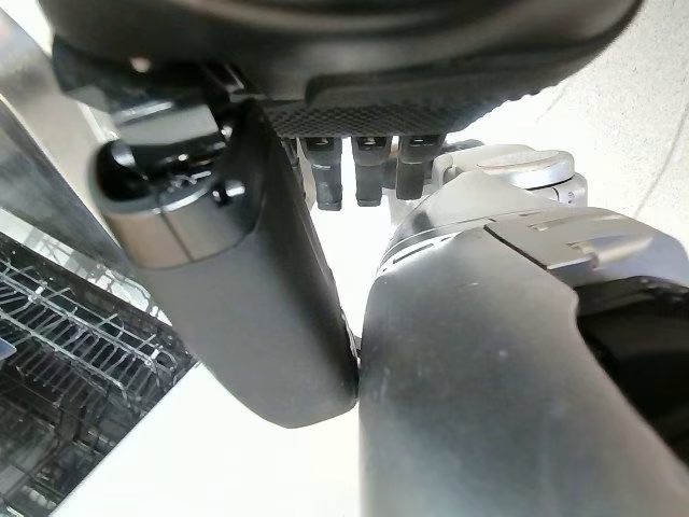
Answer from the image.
> In this picture, how far from the camera is the spot at pixel [492, 466]?
0.044 m
> Along the viewing direction, how far away is the spot at pixel [648, 49]?
0.534 m
> Looking at this photo, what's the depth of the spot at pixel [536, 236]?
0.083 m
> If I'm looking through this camera, how far away is the spot at pixel [651, 330]?
0.066 m
